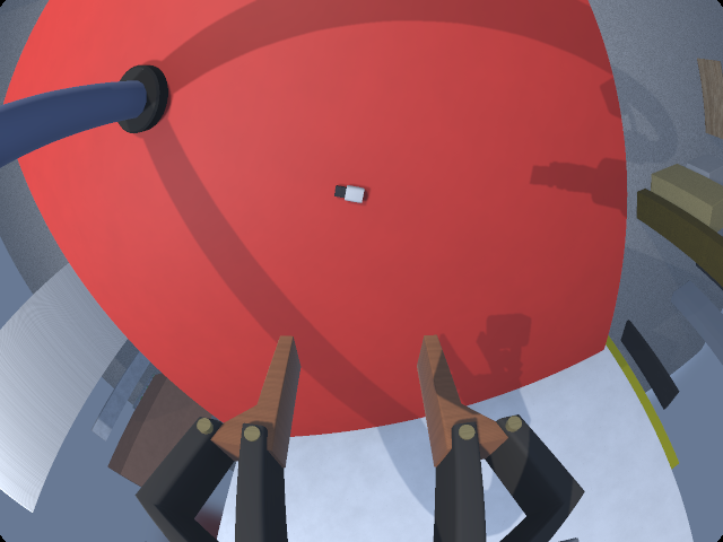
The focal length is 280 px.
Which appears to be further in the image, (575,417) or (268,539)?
(575,417)

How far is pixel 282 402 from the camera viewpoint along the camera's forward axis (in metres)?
0.076

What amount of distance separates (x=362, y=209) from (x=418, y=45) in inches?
7.62

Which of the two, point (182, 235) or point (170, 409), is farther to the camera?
point (170, 409)

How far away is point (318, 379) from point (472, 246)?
360mm

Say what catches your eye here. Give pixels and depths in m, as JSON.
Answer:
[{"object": "plug", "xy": [349, 193], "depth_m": 0.293}]

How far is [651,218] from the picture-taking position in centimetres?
97.3

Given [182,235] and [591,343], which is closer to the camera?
[182,235]

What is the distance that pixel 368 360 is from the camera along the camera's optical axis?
0.453 m

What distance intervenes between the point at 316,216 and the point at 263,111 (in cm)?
13.6

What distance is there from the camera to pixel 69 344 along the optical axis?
0.612 m

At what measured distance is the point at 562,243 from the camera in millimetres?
319

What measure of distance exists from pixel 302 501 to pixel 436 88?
0.792m

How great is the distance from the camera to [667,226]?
0.849 metres

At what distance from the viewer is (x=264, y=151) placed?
277 mm

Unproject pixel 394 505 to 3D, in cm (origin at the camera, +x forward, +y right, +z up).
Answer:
(41.3, 6.6, -46.6)

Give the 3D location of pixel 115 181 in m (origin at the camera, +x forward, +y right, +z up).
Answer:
(0.287, -0.368, 0.135)

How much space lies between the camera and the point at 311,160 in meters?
0.283
